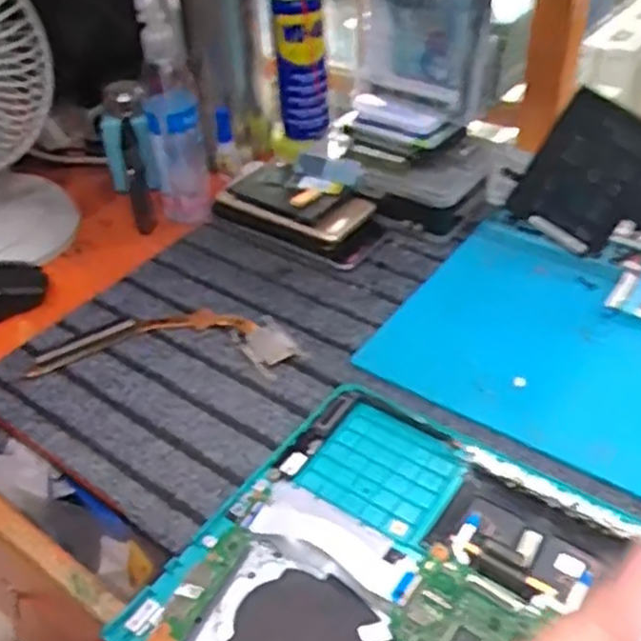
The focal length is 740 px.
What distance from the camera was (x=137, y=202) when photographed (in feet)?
2.378

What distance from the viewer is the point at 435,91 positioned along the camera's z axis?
2.160 ft

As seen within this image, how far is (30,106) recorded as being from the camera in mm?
623

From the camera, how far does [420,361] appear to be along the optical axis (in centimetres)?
54.2

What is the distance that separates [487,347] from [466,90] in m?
0.237

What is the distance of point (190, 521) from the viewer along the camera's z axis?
0.465m

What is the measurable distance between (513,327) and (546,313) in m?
0.033

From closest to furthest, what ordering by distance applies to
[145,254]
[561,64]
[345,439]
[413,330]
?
[345,439] → [413,330] → [561,64] → [145,254]

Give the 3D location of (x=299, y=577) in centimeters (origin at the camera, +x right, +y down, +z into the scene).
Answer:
(-1.2, 14.6, 42.2)

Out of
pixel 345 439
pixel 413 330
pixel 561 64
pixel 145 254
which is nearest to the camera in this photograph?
pixel 345 439

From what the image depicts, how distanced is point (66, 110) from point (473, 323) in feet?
1.819

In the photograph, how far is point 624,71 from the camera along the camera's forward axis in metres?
1.072

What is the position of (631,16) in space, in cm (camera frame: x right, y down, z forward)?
(46.4, -45.3, 110.9)

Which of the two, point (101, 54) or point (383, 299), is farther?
point (101, 54)

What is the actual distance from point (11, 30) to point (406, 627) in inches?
20.56

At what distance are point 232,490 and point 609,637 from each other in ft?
0.960

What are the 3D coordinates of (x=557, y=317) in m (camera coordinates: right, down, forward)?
(0.185, -0.002, 0.582)

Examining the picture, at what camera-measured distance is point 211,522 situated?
448mm

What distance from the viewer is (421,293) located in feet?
1.994

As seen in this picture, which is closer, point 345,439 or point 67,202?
point 345,439

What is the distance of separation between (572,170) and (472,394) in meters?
0.226

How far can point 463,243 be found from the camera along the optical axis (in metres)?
0.668

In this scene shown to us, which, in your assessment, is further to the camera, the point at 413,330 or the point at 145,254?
the point at 145,254
